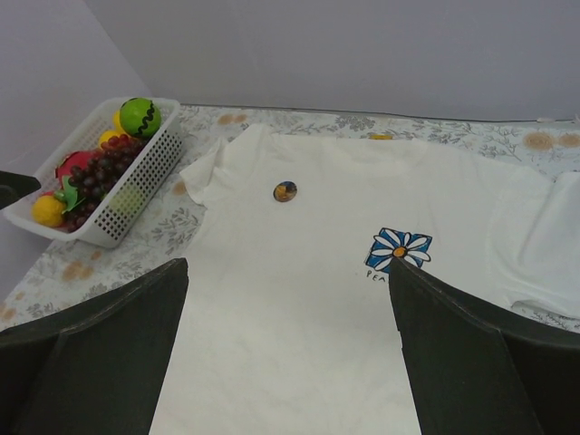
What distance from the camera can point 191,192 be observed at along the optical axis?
27.53 inches

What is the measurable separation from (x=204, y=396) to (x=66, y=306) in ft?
1.144

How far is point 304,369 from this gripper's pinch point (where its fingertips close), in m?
0.351

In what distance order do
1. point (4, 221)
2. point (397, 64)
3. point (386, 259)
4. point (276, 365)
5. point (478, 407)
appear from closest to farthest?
point (478, 407)
point (276, 365)
point (386, 259)
point (397, 64)
point (4, 221)

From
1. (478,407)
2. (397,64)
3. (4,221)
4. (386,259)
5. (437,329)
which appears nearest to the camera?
(478,407)

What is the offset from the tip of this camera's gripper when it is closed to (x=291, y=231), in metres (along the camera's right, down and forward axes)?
(0.003, -0.003, 0.435)

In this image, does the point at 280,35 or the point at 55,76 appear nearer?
the point at 280,35

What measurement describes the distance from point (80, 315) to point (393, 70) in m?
0.647

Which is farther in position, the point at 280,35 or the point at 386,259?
the point at 280,35

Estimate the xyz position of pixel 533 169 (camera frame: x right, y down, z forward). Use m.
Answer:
(0.355, -0.075, 0.515)

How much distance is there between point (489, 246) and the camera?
47.3 centimetres

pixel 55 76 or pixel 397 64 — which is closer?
pixel 397 64

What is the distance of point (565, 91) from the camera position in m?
0.530

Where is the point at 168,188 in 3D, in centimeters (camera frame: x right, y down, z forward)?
(-25.6, -6.8, 74.4)

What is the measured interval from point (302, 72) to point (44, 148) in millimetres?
583

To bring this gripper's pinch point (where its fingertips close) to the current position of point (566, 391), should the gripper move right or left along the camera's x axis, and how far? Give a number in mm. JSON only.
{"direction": "right", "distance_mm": 44}

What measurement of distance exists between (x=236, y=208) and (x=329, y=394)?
352 mm

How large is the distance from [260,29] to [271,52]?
0.047m

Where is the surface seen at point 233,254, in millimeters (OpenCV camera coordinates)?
(-95, 54, 594)

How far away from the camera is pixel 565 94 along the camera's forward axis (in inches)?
20.98

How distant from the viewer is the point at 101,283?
0.651 metres

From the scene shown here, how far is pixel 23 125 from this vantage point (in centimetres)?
72.9

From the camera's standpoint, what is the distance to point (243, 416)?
44.5 cm

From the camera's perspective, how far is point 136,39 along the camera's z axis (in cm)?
82.4

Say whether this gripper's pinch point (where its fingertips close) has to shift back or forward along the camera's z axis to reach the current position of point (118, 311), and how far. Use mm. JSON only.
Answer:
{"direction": "back", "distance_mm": 59}

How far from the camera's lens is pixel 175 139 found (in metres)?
0.739
